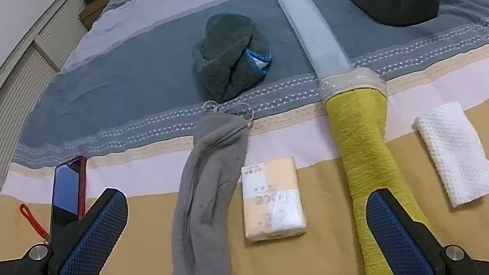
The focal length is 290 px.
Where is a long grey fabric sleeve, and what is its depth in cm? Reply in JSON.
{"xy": [208, 206], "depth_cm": 25.5}
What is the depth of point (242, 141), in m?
0.316
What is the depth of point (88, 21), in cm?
150.5
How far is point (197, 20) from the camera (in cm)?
56.3
